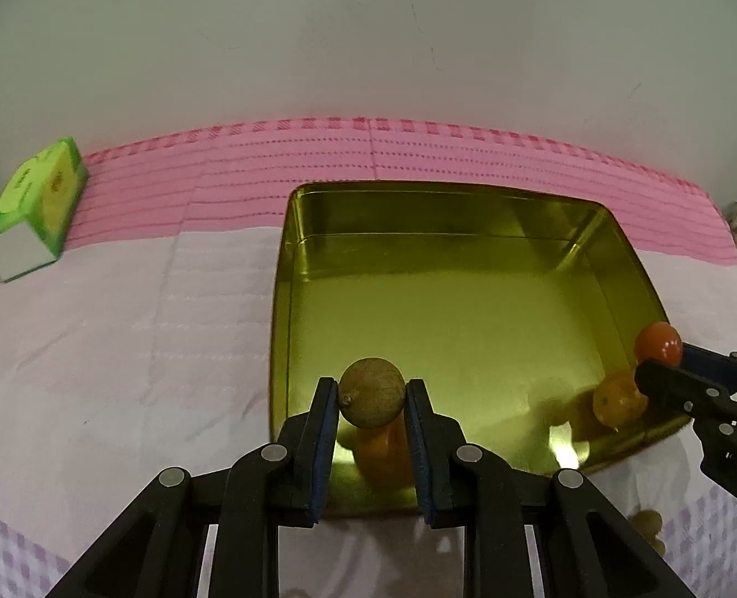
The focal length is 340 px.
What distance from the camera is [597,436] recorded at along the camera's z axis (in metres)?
0.167

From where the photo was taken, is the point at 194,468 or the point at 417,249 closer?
the point at 194,468

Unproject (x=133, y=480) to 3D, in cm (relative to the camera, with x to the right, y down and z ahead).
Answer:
(-13.2, 10.2, 13.7)

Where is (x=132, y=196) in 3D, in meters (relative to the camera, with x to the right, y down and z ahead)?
(-0.224, -0.098, 0.255)

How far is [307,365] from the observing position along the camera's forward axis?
185mm

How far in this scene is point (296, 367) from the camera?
184 mm

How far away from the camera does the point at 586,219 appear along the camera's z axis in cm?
22.3

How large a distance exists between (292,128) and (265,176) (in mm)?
77

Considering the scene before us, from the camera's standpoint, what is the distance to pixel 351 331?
19.9cm

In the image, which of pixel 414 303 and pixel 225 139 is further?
pixel 225 139

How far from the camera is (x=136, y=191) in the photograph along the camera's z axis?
259 millimetres

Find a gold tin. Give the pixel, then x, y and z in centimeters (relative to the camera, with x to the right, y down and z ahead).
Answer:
(439,213), at (4.8, -5.9, 22.4)

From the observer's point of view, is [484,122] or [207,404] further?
[484,122]

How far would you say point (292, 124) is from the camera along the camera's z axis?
12.15 inches

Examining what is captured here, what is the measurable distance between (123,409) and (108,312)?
7.6 centimetres

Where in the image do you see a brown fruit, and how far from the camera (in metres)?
(372,393), 0.109 metres

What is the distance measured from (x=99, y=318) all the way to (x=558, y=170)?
445 millimetres

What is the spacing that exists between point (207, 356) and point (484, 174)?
0.909 ft

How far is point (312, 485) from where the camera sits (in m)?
0.071
